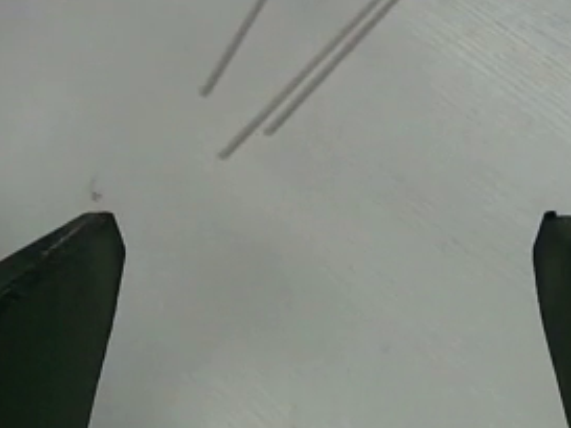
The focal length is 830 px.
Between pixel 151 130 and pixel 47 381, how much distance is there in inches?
18.54

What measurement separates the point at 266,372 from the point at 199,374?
46 mm

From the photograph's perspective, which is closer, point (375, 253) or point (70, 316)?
point (70, 316)

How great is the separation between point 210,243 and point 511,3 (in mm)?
244

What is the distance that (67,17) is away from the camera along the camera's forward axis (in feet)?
2.041

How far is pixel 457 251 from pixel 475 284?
0.022m

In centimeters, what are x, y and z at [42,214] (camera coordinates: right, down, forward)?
(-17.3, -0.1, 60.2)

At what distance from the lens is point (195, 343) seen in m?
0.538

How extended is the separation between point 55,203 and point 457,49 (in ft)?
0.993

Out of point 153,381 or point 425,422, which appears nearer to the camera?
point 425,422

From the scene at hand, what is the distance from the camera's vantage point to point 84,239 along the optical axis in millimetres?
132

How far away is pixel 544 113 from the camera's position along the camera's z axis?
1.540 feet

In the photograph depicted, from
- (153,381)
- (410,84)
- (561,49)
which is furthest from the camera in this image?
(153,381)

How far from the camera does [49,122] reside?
613 mm

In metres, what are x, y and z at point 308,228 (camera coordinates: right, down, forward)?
(0.015, 0.008, 0.518)

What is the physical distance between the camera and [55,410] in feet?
0.392

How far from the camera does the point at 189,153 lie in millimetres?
561

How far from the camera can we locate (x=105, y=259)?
0.142 metres

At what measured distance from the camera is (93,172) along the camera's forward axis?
590mm

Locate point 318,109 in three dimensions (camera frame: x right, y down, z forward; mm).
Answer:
(22, -68, 527)

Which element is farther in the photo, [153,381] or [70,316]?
[153,381]

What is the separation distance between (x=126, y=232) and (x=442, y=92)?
23.3 centimetres

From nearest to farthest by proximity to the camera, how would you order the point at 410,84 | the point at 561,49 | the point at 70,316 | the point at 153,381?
the point at 70,316, the point at 561,49, the point at 410,84, the point at 153,381
